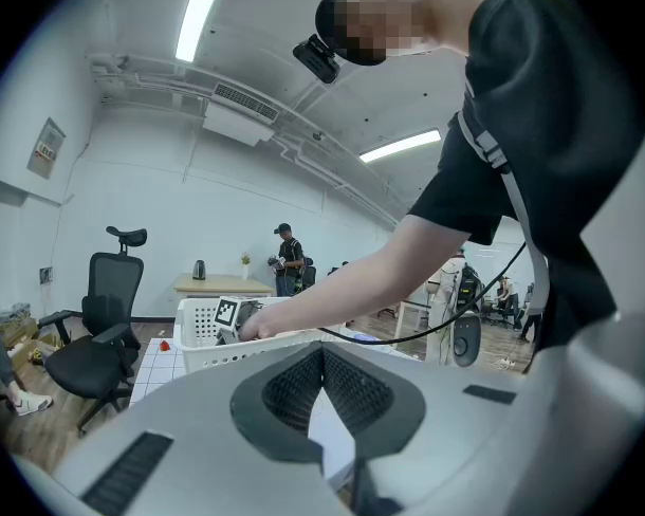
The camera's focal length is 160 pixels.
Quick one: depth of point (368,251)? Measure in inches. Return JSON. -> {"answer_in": 191.0}
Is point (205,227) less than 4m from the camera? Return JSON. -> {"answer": true}
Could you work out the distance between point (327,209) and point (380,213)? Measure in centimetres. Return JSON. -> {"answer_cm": 177.3}
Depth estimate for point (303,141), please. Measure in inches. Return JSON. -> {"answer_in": 92.8}
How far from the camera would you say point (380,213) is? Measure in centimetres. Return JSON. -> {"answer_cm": 442.9}
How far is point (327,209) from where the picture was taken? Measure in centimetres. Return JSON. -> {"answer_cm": 360.8}
